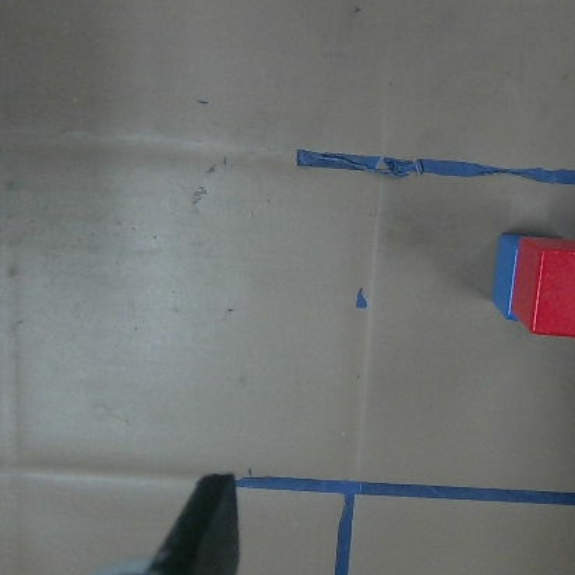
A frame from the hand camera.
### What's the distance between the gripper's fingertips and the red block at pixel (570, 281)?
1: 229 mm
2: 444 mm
1

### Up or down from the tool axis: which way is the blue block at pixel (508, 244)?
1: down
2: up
2

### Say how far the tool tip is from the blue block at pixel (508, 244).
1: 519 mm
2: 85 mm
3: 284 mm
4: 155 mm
3

